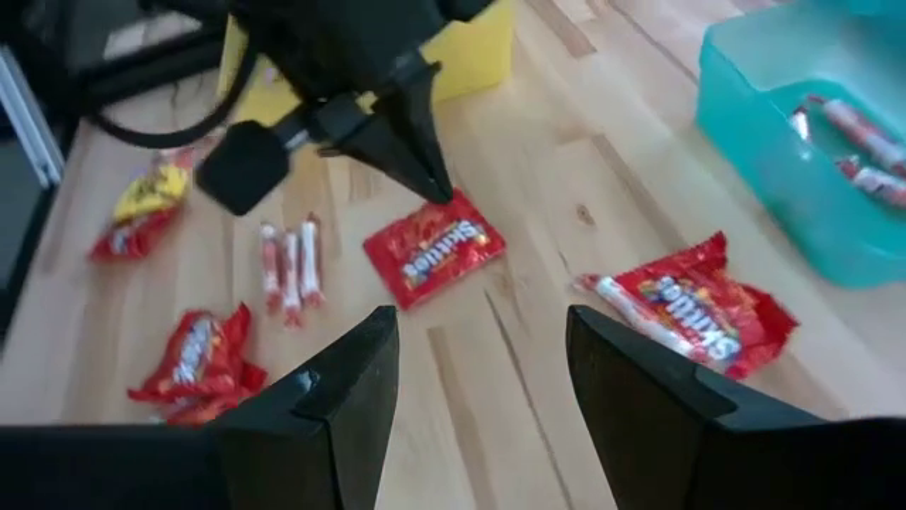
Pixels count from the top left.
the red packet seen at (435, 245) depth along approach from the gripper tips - 20.4 centimetres
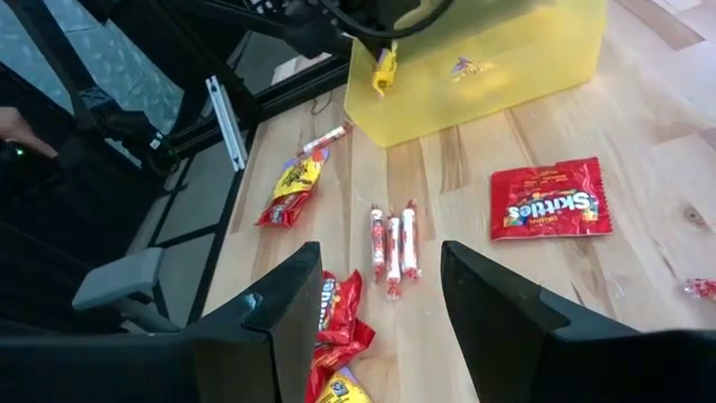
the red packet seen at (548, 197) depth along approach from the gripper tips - 17.6 centimetres
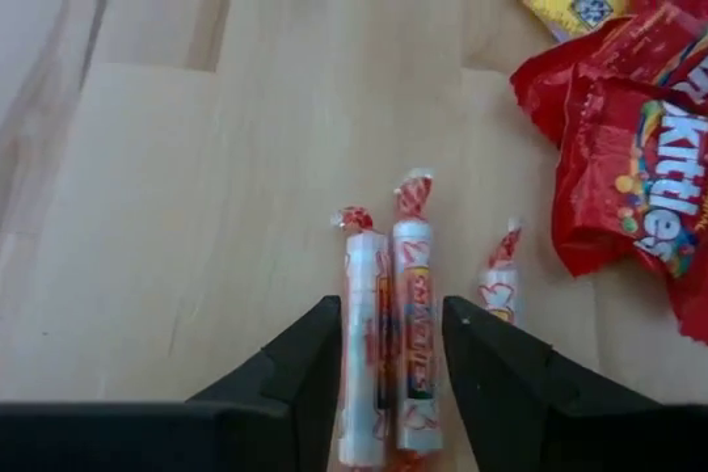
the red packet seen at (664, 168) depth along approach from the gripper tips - 3.0 centimetres
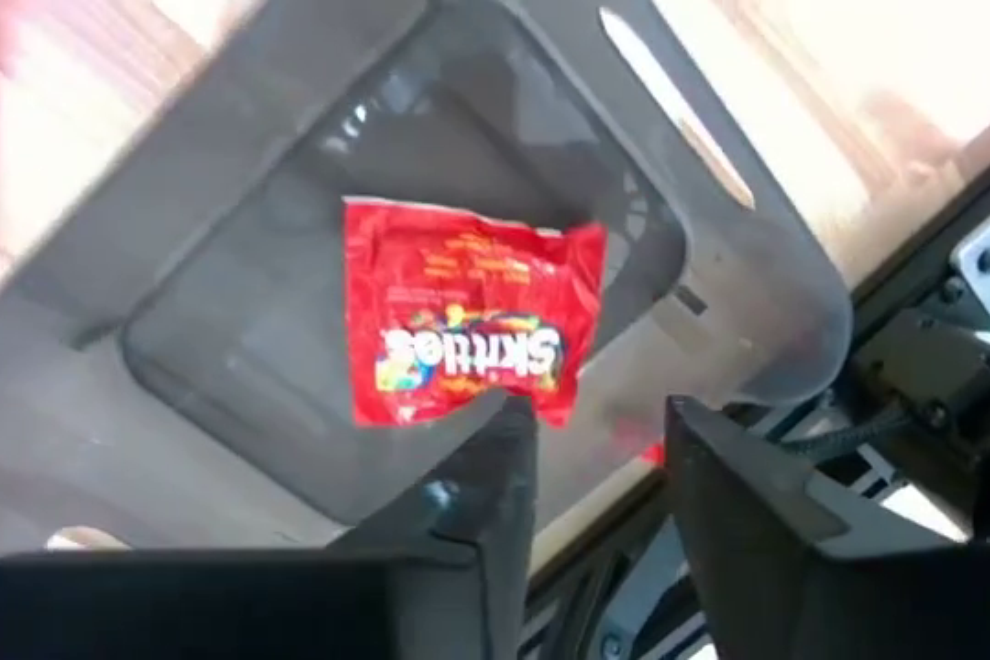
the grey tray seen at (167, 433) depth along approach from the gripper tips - 9.1 centimetres
